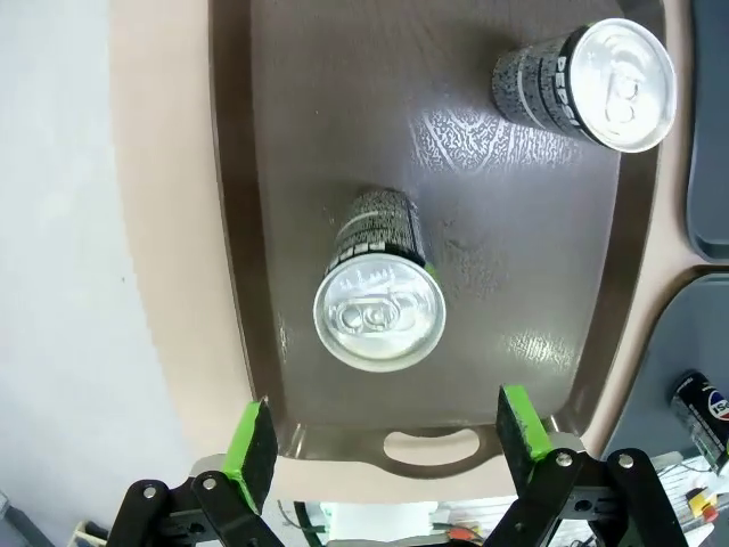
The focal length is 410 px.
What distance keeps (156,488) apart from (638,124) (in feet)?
0.651

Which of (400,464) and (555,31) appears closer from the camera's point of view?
(555,31)

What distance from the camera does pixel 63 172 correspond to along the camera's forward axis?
0.258 metres

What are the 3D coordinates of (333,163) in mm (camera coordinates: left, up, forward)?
(20, 73, 254)

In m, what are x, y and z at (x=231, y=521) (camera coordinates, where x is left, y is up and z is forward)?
(0.031, -0.056, 0.081)

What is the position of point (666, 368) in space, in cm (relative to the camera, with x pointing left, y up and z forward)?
(-29.6, -8.7, 32.1)

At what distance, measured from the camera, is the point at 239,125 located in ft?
0.776

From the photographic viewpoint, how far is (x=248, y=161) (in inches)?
9.78

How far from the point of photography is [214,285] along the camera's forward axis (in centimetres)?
29.3

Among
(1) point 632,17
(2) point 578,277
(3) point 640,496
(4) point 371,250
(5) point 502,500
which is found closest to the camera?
(3) point 640,496

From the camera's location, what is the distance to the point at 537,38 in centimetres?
21.5

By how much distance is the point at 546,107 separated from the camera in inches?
6.02

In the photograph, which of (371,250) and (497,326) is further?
(497,326)

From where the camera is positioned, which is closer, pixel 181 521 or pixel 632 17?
pixel 181 521

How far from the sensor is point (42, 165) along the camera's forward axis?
25.6cm

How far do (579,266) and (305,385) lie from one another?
234 mm

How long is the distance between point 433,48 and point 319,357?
0.234 m

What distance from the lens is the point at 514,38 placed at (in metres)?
0.216

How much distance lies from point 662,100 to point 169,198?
0.960 feet

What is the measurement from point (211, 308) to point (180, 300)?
0.086 ft

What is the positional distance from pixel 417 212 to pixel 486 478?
0.289m

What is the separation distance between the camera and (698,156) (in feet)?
0.776

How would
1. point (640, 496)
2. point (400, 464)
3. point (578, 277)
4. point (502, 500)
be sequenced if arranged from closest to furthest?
point (640, 496)
point (578, 277)
point (400, 464)
point (502, 500)
